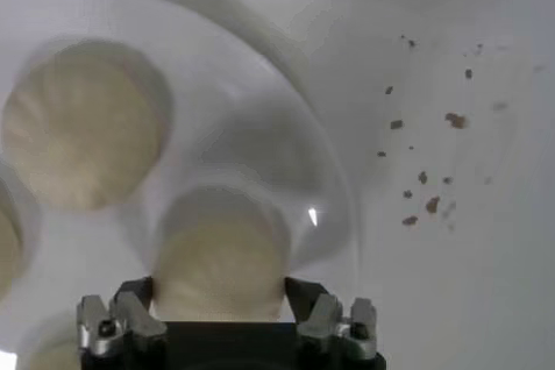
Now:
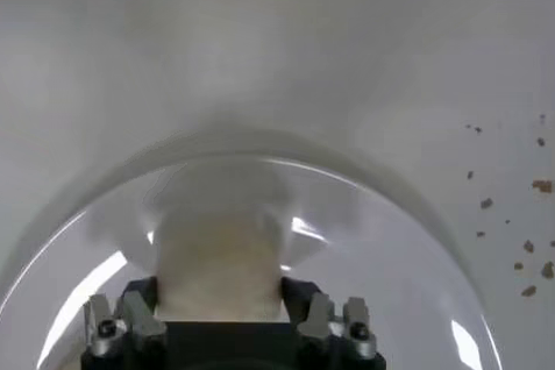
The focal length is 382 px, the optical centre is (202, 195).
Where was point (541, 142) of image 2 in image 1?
[469, 74]
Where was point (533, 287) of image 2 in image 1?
[414, 218]
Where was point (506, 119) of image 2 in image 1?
[442, 39]
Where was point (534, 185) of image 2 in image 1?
[447, 117]
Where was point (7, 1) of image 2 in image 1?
out of view
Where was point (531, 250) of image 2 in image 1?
[423, 181]
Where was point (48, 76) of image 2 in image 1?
out of view
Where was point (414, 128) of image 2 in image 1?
[345, 25]
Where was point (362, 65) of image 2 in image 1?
out of view
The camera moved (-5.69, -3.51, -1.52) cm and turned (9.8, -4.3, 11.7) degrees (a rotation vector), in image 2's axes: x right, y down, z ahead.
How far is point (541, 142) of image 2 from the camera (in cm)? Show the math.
Match in image 1: (469, 74)
Lens distortion: small
Without the rotation = (469, 74) rotated by (-9.8, 4.3, -11.7) degrees = (474, 84)
Disparity in x = 474 − 541 = -67 px
Pixels from centre = 474 − 202 = 272 px
Depth = (focal length × move right − pixels from centre × move ahead) / disparity = (382 × (-5.69) − 272 × (-1.52)) / (-67) = (-2173.58 − (-413.44)) / (-67) = -1760.14 / (-67) = 26.3 cm
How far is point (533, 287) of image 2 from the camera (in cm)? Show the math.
Match in image 1: (414, 218)
Lens distortion: small
Without the rotation = (414, 218) rotated by (-9.8, 4.3, -11.7) degrees = (464, 237)
Disparity in x = 464 − 533 = -69 px
Pixels from centre = 464 − 202 = 262 px
Depth = (focal length × move right − pixels from centre × move ahead) / disparity = (382 × (-5.69) − 262 × (-1.52)) / (-69) = (-2173.58 − (-398.24)) / (-69) = -1775.34 / (-69) = 25.7 cm
